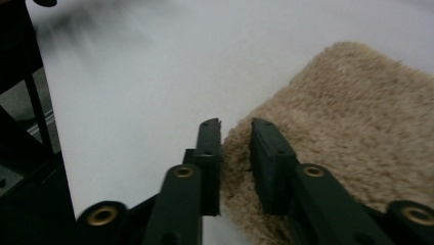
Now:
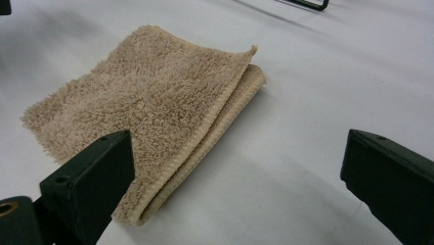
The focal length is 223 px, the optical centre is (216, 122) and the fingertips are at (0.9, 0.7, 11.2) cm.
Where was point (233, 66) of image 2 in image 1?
out of view
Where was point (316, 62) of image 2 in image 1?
out of view
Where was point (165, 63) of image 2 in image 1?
[406, 112]
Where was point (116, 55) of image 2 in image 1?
[312, 83]
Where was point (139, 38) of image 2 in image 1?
[342, 60]
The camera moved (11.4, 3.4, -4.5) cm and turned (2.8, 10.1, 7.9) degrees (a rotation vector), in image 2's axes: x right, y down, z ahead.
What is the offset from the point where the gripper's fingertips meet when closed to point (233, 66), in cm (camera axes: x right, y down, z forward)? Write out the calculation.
In image 1: out of view, so can't triangulate
Depth ≈ 14.8 cm
Right of the camera = (x − centre x) × depth / focal length = (233 − 216) × 14.8 / 223 = 1.1 cm
Down from the camera = (y − centre y) × depth / focal length = (66 − 122) × 14.8 / 223 = -3.7 cm
From the fingertips = (right, down, depth) − fingertips = (1.1, -3.7, 14.8) − (0.9, 0.7, 11.2) = (0.2, -4.4, 3.6) cm
If I closed now, would that point be between the fingertips? no
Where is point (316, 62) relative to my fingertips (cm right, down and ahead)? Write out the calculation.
In image 1: out of view, so can't triangulate
Depth ≈ 16.6 cm
Right of the camera = (x − centre x) × depth / focal length = (316 − 216) × 16.6 / 223 = 7.4 cm
Down from the camera = (y − centre y) × depth / focal length = (62 − 122) × 16.6 / 223 = -4.5 cm
From the fingertips = (right, down, depth) − fingertips = (7.4, -4.5, 16.6) − (0.9, 0.7, 11.2) = (6.5, -5.2, 5.4) cm
If I closed now, would that point be between the fingertips? no
